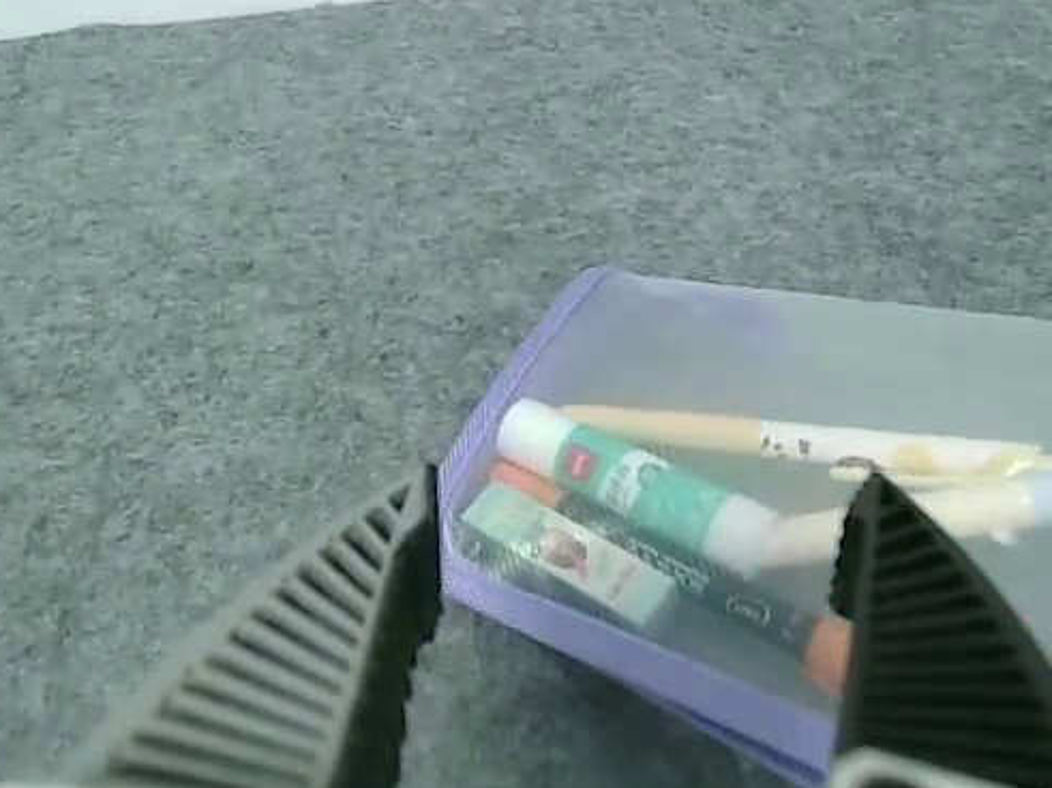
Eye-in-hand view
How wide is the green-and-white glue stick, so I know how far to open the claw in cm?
1.8 centimeters

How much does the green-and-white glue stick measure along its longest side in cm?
8.2 centimeters

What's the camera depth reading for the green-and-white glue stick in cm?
25.4 centimeters

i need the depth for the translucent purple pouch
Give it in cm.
30.3 centimeters

